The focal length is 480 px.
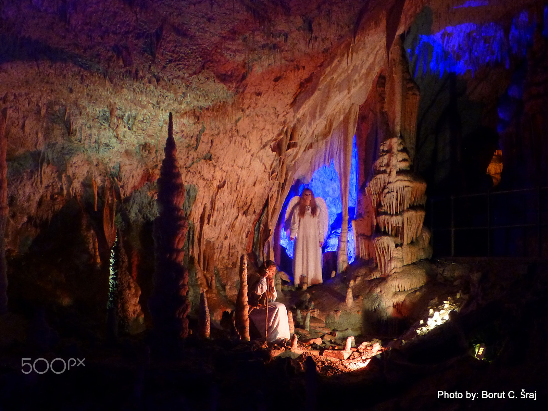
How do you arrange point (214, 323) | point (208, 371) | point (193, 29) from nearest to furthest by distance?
1. point (208, 371)
2. point (193, 29)
3. point (214, 323)

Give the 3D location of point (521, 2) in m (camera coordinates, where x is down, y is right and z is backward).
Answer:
(-4.73, 5.77, -11.25)

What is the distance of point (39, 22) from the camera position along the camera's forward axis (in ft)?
24.4

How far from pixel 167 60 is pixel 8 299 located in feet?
16.7

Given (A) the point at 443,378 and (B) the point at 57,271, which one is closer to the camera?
(A) the point at 443,378

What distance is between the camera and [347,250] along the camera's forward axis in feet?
46.2

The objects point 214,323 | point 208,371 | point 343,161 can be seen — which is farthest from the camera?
point 343,161

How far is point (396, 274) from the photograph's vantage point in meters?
11.5

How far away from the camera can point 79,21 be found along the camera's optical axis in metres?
7.55

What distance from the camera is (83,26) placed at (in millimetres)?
7613

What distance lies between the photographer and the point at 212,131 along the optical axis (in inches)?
408

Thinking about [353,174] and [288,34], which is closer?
[288,34]

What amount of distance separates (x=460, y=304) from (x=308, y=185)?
6221 mm

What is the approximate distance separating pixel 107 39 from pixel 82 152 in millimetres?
2611

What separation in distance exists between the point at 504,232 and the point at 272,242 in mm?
6156

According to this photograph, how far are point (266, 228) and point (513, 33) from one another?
316 inches

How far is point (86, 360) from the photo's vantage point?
6168 millimetres

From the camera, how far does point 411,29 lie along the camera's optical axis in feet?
38.3

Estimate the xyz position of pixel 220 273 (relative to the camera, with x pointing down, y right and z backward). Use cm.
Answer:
(171, -135, -1208)

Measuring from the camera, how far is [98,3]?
749cm

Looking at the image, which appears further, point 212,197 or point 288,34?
point 212,197

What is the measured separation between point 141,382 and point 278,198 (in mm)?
8488

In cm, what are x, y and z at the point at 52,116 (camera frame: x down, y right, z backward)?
(-163, -406, -887)
